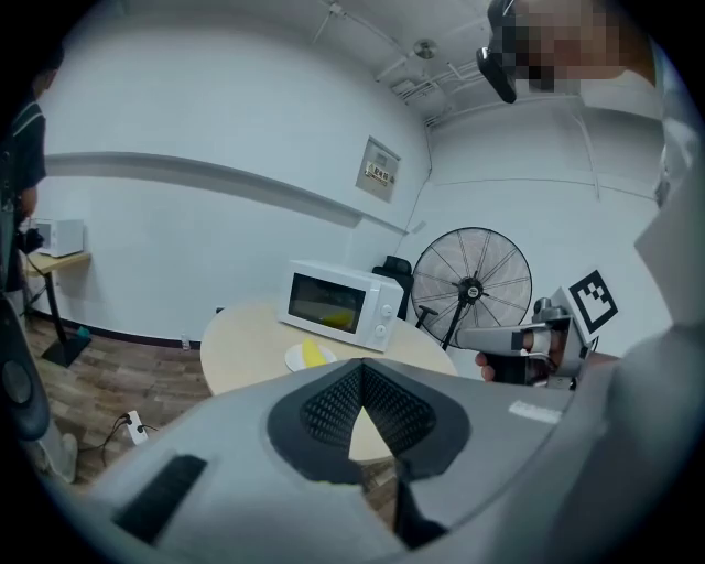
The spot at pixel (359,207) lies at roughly 1.45 m from the camera.
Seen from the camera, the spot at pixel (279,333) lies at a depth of 0.55 m.
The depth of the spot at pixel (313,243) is 1.47 m.
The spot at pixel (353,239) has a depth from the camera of 1.63 m.
